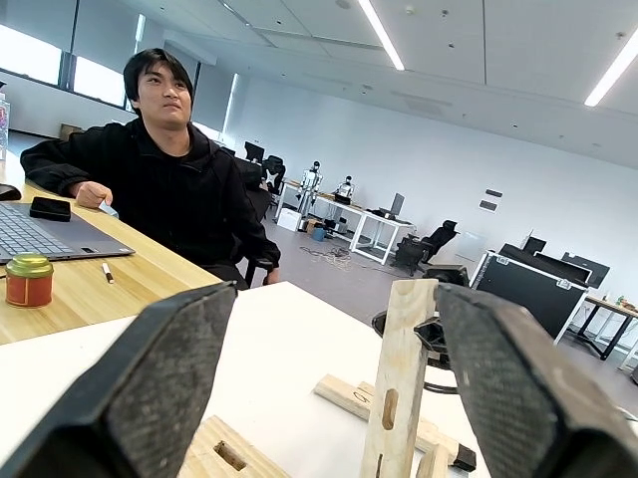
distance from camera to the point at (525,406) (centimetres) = 5.3
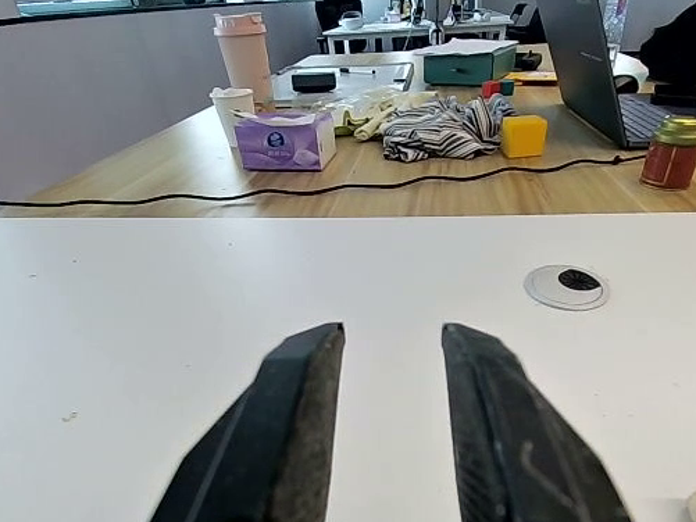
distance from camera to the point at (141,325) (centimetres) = 31.6
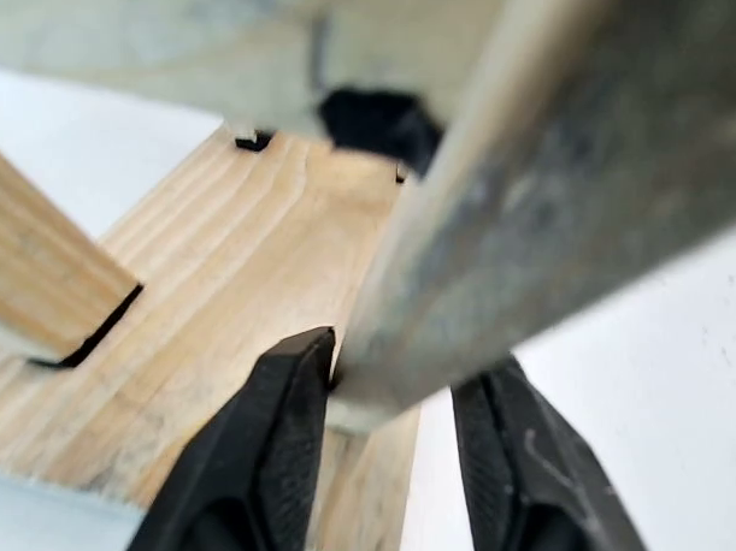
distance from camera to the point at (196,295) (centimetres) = 14.2
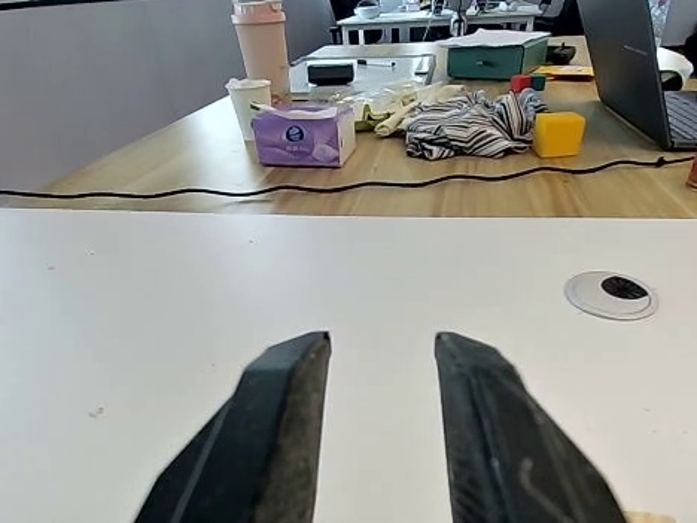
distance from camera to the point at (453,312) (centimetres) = 30.1
